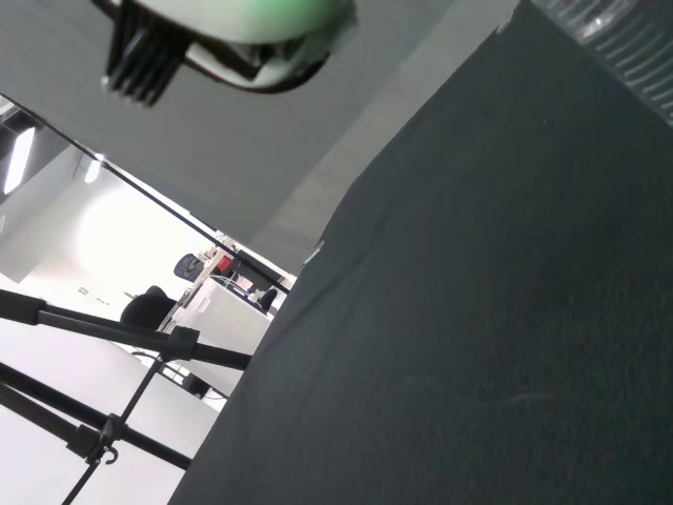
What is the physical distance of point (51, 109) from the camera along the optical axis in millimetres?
2076

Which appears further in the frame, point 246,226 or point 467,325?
point 246,226

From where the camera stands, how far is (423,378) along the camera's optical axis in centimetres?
28.8

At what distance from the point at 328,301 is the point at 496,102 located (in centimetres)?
21.4

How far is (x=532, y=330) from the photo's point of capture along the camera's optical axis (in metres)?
0.233

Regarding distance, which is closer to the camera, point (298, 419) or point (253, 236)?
point (298, 419)

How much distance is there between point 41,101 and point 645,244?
2181mm

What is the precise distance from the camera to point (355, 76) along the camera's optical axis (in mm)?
1670

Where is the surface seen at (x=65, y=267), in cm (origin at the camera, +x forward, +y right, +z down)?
(637.8, -269.5, 14.0)

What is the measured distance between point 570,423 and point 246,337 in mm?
2455

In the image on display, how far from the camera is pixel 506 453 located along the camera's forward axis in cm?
20.0

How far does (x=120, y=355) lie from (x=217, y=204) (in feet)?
2.039

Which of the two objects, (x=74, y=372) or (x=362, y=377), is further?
(x=74, y=372)

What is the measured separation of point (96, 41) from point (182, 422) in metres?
1.258

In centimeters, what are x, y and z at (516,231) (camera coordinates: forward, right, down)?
(30.4, 8.4, -1.0)

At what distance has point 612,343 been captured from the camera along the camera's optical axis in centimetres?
19.1

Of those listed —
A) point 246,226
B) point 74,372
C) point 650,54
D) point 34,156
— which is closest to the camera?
point 650,54

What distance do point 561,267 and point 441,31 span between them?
1390 mm

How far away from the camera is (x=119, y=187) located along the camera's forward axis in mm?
6740

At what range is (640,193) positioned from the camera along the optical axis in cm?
23.1

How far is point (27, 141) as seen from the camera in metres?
6.410

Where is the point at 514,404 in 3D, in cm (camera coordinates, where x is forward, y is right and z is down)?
(21.3, 5.8, 5.0)

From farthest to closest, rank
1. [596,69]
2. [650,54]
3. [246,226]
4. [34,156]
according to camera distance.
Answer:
[34,156] > [246,226] > [596,69] > [650,54]
